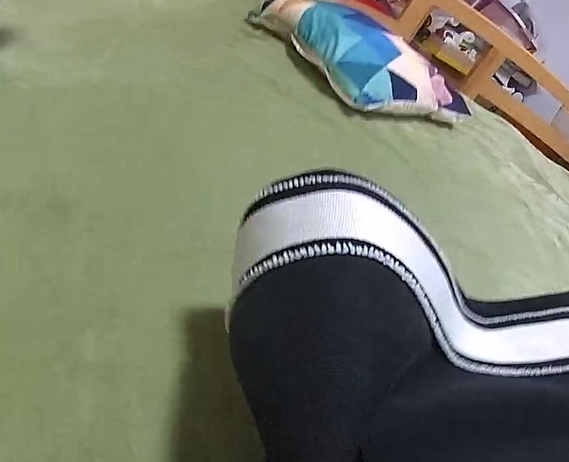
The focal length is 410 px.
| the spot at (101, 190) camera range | 26.8 centimetres |
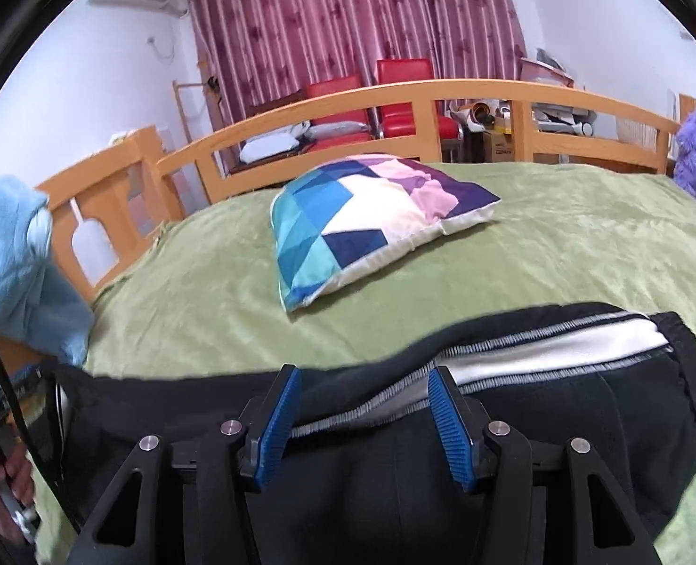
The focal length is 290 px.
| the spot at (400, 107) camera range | 156.6 centimetres |
